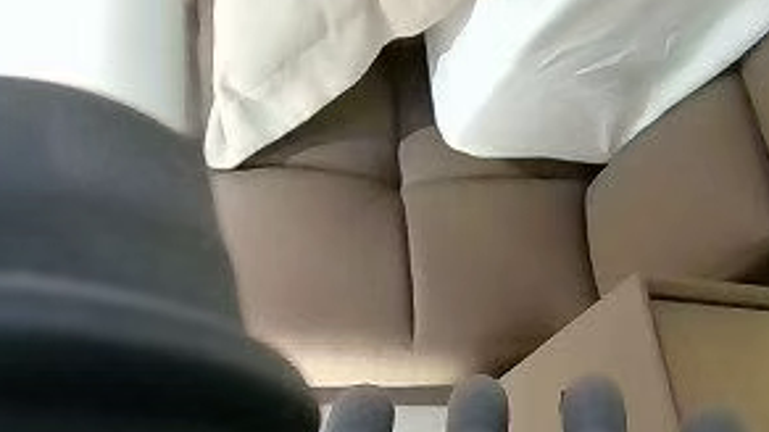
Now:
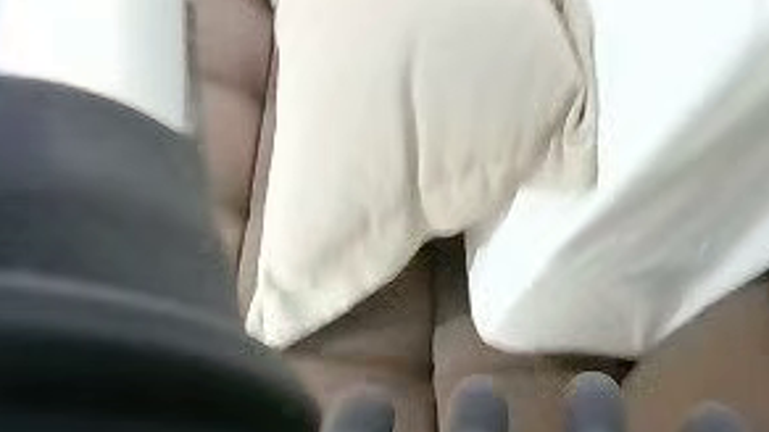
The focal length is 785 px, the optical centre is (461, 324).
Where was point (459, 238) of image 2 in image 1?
[420, 38]
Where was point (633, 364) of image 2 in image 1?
[599, 168]
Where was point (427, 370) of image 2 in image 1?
[394, 183]
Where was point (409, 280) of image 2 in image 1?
[370, 84]
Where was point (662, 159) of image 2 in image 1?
out of view
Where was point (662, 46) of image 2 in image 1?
out of view
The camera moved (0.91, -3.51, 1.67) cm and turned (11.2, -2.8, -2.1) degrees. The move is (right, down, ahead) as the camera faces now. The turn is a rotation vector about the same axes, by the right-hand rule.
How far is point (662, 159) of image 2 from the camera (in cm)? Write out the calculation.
In image 1: out of view, so can't triangulate
Estimated depth ≈ 62.7 cm
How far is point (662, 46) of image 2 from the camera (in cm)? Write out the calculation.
In image 1: out of view, so can't triangulate
Estimated depth ≈ 59.5 cm
